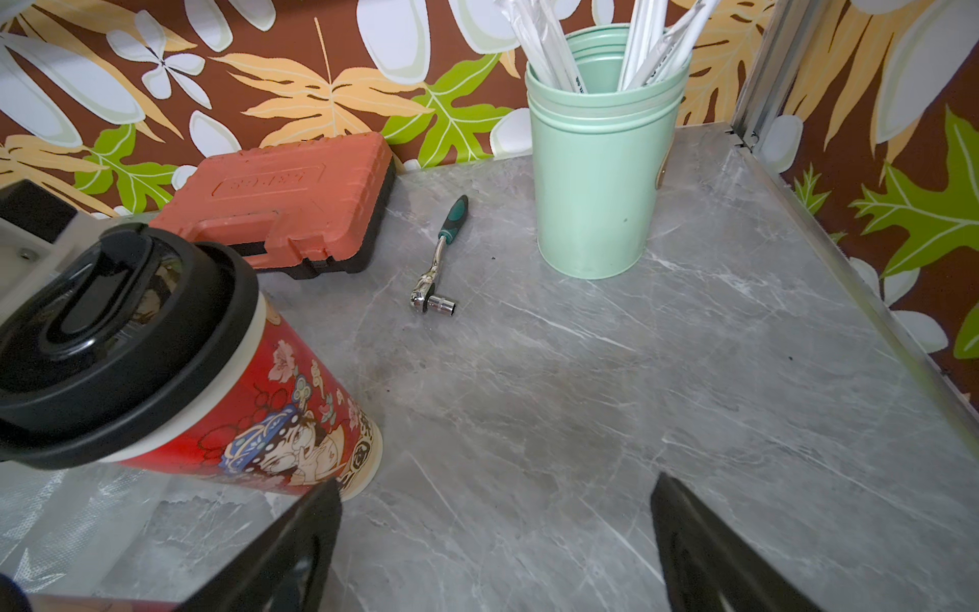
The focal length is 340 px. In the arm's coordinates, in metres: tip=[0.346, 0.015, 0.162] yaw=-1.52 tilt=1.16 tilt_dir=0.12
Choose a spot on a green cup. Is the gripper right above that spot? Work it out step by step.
Green cup: at (603, 132)
Where the gripper would land: (528, 561)
Gap right in the picture ≈ 0.071 m
Gap up in the picture ≈ 0.198 m
Picture right, in the arm's axes = (cos(yaw), sin(yaw)) = (cos(-1.52), sin(-1.52)) = (0.051, -0.999)
Picture up, in the arm's axes = (-sin(yaw), cos(yaw)) = (0.999, 0.051)
Move = gap right * picture right + gap up * picture up = 0.071 * (0.051, -0.999) + 0.198 * (0.999, 0.051) = (0.201, -0.061) m
New position = tip + move = (0.346, 0.015) + (0.201, -0.061) = (0.547, -0.046) m
Length of the move = sqrt(0.201^2 + (-0.061)^2) = 0.210 m
Lined up (within 0.02 m)? 0.210 >= 0.02, so no
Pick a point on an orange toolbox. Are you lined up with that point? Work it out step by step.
Orange toolbox: at (290, 202)
Where the gripper would land: (528, 561)
Gap right in the picture ≈ -0.234 m
Gap up in the picture ≈ 0.296 m
Picture right, in the arm's axes = (cos(yaw), sin(yaw)) = (cos(-1.52), sin(-1.52)) = (0.051, -0.999)
Picture up, in the arm's axes = (-sin(yaw), cos(yaw)) = (0.999, 0.051)
Move = gap right * picture right + gap up * picture up = -0.234 * (0.051, -0.999) + 0.296 * (0.999, 0.051) = (0.284, 0.249) m
New position = tip + move = (0.346, 0.015) + (0.284, 0.249) = (0.630, 0.264) m
Length of the move = sqrt(0.284^2 + 0.249^2) = 0.378 m
Lined up (within 0.02 m)? 0.378 >= 0.02, so no
